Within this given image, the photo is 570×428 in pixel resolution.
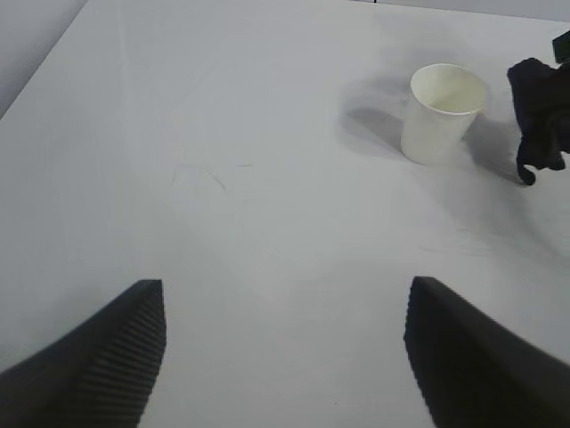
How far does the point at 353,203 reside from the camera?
1.464ft

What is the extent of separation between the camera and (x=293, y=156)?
1.577 ft

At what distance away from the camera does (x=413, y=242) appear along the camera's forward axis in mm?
422

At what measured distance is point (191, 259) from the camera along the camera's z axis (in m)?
0.406

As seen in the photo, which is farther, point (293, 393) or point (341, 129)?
point (341, 129)

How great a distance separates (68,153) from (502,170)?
446 mm

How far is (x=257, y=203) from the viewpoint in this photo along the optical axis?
44.4cm

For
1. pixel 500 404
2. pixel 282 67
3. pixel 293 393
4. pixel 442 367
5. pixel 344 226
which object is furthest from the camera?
pixel 282 67

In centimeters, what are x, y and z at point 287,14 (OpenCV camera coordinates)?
(-0.4, -25.4, 62.8)

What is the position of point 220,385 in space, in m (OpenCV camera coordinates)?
(-0.052, 0.137, 0.345)

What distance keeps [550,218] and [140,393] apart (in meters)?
0.439

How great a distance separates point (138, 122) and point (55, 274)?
0.186m

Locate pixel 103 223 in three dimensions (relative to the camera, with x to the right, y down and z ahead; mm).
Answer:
(-172, 20, 426)

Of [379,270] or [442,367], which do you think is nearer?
[442,367]

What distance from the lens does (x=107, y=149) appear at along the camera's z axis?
18.84 inches

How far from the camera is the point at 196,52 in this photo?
1.887 feet

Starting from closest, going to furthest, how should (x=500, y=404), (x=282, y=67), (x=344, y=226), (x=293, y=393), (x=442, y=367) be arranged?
(x=500, y=404) < (x=442, y=367) < (x=293, y=393) < (x=344, y=226) < (x=282, y=67)

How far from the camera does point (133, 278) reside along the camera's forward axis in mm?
395

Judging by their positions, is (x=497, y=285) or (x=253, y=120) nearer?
(x=497, y=285)

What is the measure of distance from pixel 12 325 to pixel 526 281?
1.403ft

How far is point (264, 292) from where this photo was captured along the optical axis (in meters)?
0.390

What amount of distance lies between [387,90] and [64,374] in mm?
517

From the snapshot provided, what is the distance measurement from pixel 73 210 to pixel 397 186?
1.025 ft
